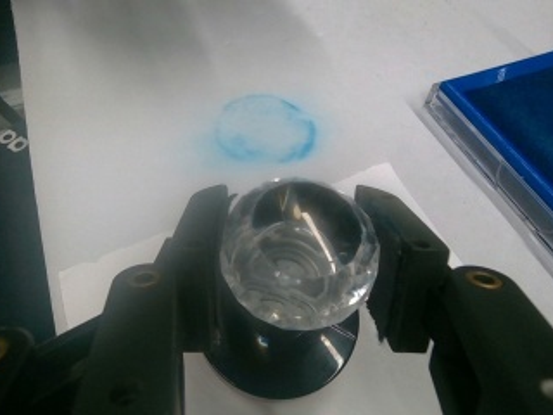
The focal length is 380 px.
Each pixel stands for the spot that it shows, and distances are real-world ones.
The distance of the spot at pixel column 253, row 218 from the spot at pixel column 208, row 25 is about 181 mm.
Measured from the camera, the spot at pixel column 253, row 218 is 85 mm away.
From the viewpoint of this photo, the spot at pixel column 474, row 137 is 175 mm away.
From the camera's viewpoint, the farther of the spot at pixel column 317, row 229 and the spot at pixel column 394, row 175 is the spot at pixel column 394, row 175.
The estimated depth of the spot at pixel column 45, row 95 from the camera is 185 mm.
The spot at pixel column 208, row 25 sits 223 mm from the camera.
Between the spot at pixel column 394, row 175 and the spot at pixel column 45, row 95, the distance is 177 mm.
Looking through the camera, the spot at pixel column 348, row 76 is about 206 mm away.
